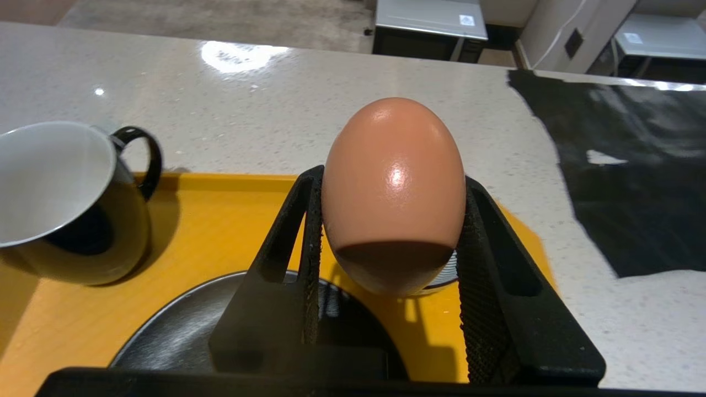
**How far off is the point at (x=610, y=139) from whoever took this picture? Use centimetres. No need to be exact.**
41 centimetres

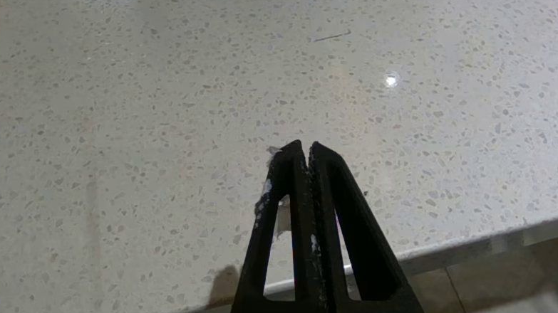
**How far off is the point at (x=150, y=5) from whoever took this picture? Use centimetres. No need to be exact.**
31 centimetres

